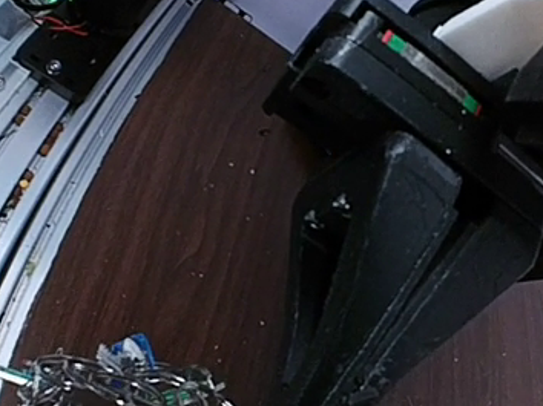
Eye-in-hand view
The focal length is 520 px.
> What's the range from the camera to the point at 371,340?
0.110 m
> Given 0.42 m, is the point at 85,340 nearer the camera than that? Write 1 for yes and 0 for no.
1
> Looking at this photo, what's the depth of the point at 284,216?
0.472 m
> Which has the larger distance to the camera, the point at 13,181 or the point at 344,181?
The point at 13,181
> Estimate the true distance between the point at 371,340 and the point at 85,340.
0.257 m
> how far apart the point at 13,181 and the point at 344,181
0.283 m
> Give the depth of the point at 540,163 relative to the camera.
0.118 m
